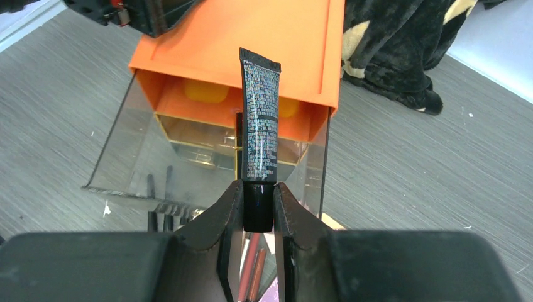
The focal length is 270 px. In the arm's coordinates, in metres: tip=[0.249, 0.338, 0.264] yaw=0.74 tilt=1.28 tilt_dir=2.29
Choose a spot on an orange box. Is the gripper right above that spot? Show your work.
Orange box: pixel (185, 61)
Going straight down, the gripper lands at: (257, 187)
Offset right in the picture ≈ -0.055 m
Offset up in the picture ≈ 0.109 m
Picture right, in the arm's axes = (cos(yaw), sin(yaw)) = (cos(0.74), sin(0.74)) = (0.738, 0.674)
Picture up, in the arm's axes = (-sin(yaw), cos(yaw)) = (-0.674, 0.738)
Move = offset right × picture right + offset up × picture up = -0.055 × (0.738, 0.674) + 0.109 × (-0.674, 0.738) = (-0.114, 0.043) m
Goal = tip + move = (0.249, 0.338) + (-0.114, 0.043) = (0.135, 0.381) m
Distance to move = √((-0.114)² + 0.043²) = 0.122 m
Lined up (within 0.02 m)? 0.122 ≥ 0.02, so no
